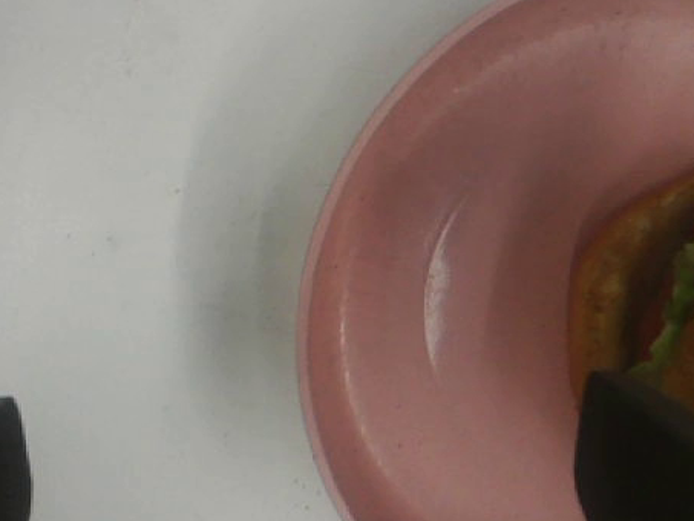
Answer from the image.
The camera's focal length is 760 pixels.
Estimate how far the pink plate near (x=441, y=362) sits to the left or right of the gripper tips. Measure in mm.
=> 51mm right
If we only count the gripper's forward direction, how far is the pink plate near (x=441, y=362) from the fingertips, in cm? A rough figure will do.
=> 11cm
